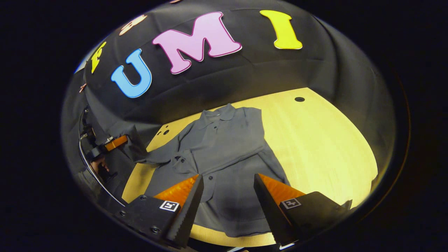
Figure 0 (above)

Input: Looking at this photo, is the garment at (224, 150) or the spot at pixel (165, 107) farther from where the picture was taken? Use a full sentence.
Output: Comparing the garment at (224, 150) with the spot at pixel (165, 107), the object at greater depth is the spot at pixel (165, 107).
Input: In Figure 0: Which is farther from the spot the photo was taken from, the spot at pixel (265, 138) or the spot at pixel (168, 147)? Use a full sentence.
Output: Of the spot at pixel (265, 138) and the spot at pixel (168, 147), the camera is farther from the spot at pixel (168, 147).
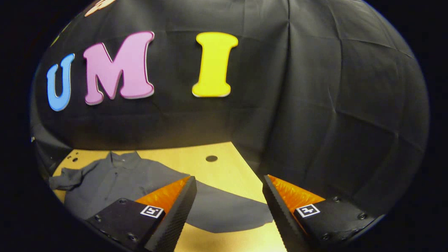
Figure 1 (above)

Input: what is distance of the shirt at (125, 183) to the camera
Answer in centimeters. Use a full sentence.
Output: The shirt at (125, 183) is at a depth of 35.1 cm.
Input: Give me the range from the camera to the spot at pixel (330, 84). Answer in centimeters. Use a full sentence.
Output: The distance from the camera to the spot at pixel (330, 84) comes out to 38.9 cm.
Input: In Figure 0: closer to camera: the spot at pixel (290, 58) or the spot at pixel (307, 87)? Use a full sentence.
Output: Looking at the spot at pixel (290, 58) and the spot at pixel (307, 87), the camera sits closer to the spot at pixel (290, 58).
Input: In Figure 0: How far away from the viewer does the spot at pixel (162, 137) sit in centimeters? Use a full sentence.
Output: By my estimate, the spot at pixel (162, 137) is 68.3 cm from the camera.
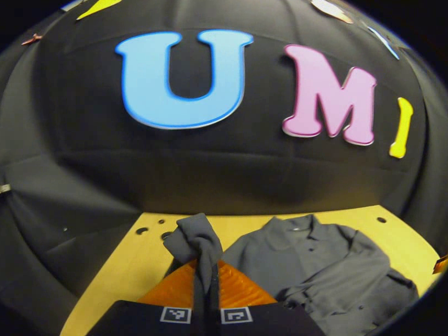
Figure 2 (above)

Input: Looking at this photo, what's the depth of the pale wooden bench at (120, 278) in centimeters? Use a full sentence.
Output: From the viewpoint of this photo, the pale wooden bench at (120, 278) is 27.7 cm away.
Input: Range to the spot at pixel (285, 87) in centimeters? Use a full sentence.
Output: The spot at pixel (285, 87) sits 38.0 cm from the camera.
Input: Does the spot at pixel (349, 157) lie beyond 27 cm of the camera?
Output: Yes.
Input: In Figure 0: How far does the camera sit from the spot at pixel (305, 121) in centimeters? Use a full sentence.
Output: The spot at pixel (305, 121) has a depth from the camera of 33.2 cm.
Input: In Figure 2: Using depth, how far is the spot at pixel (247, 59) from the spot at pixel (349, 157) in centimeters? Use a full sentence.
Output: Measured point to point, the spot at pixel (247, 59) and the spot at pixel (349, 157) are 44.5 cm apart.
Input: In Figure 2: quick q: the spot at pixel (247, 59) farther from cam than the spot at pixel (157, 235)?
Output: No.
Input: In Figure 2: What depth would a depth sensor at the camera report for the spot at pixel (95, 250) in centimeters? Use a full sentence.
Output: From where the picture was taken, the spot at pixel (95, 250) is about 45.1 cm away.
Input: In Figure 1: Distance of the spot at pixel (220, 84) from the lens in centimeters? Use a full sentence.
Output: By my estimate, the spot at pixel (220, 84) is 54.4 cm from the camera.
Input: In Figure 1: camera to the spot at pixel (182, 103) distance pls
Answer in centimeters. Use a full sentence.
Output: From the lens, the spot at pixel (182, 103) is about 54.0 cm away.
